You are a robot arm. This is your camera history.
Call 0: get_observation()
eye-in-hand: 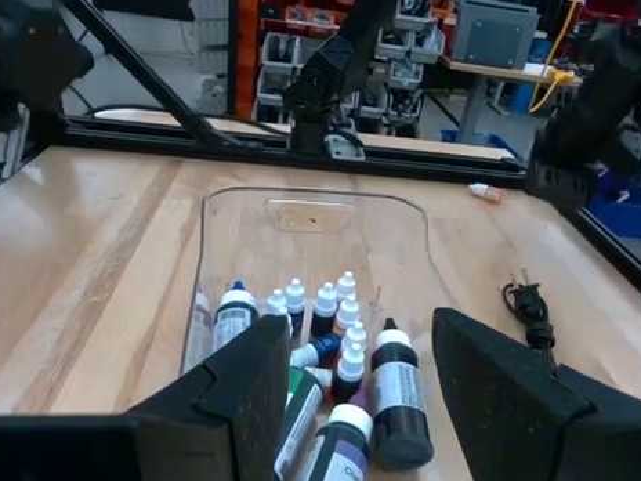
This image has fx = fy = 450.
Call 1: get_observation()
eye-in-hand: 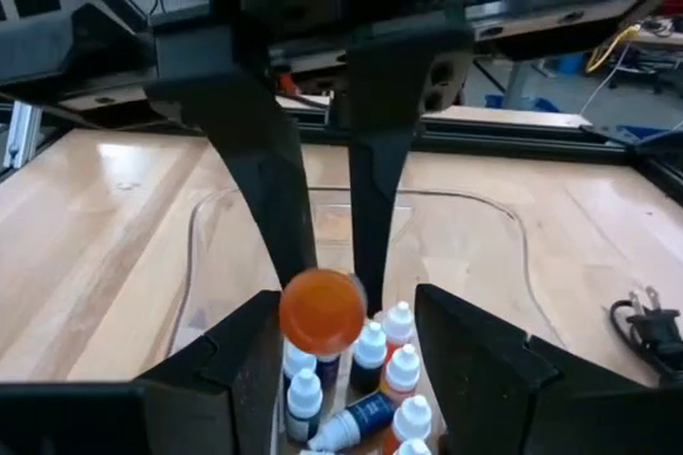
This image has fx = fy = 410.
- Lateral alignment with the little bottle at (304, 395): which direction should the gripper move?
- Left
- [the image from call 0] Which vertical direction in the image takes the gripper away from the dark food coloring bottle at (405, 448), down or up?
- Up
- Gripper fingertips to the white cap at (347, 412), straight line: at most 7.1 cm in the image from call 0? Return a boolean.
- False
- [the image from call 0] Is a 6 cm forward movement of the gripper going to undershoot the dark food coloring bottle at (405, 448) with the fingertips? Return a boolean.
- True
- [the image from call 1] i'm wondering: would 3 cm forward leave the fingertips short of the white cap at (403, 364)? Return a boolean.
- True
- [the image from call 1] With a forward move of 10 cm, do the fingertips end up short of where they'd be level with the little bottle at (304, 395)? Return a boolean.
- False
